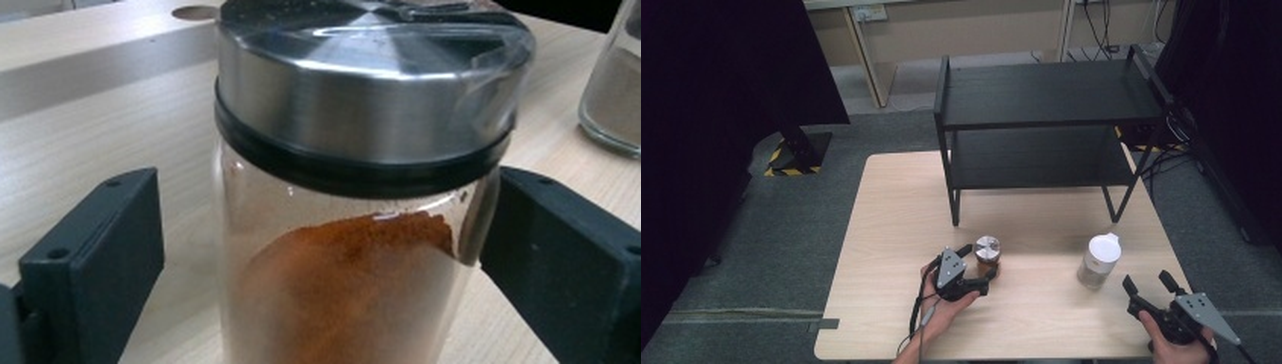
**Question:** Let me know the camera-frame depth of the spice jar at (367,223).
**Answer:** 7.3 centimetres

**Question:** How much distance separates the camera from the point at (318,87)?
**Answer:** 6.4 centimetres

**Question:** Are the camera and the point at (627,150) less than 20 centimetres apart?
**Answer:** No

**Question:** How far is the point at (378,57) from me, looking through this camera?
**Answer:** 6.6 centimetres

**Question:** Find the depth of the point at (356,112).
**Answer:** 7.8 centimetres

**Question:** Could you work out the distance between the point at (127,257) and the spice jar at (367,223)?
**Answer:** 4.2 centimetres

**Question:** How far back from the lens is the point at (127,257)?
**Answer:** 7.8 centimetres

